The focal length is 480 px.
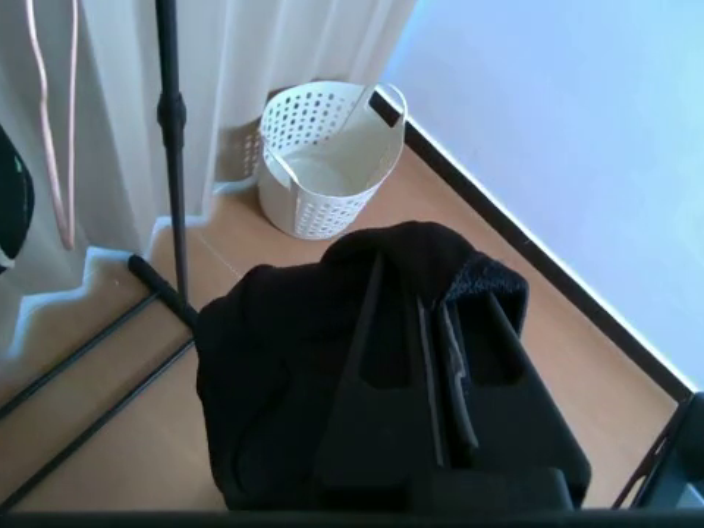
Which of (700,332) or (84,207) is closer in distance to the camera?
(84,207)

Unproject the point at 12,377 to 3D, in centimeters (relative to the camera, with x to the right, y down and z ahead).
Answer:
(-79.6, 26.8, 118.4)

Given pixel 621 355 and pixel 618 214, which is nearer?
pixel 618 214

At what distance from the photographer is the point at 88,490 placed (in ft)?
3.69

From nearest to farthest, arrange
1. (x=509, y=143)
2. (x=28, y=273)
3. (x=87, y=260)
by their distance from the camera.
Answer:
1. (x=28, y=273)
2. (x=87, y=260)
3. (x=509, y=143)

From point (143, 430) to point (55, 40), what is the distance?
0.88 m

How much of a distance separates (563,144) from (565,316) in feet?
2.08

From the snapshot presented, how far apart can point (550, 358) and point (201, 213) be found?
4.009 ft

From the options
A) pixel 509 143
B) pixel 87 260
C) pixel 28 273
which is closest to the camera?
pixel 28 273

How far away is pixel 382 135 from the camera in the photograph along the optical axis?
146.6cm

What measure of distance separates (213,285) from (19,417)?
532 millimetres

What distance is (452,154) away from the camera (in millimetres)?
1720

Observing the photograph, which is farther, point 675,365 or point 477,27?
point 675,365

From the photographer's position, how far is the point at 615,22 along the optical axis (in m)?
1.14

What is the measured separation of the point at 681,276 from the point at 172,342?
1510 millimetres

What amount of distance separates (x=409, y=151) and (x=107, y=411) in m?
1.29

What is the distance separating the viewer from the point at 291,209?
1.35 metres

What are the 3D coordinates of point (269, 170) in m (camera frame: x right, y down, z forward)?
(-0.213, -0.243, 1.269)

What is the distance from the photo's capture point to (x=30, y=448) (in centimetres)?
113.3

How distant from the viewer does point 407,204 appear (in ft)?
5.64

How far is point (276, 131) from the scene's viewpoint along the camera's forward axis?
4.825ft

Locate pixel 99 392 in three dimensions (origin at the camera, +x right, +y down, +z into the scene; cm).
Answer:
(-61.4, 31.2, 121.4)

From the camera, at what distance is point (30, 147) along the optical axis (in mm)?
874
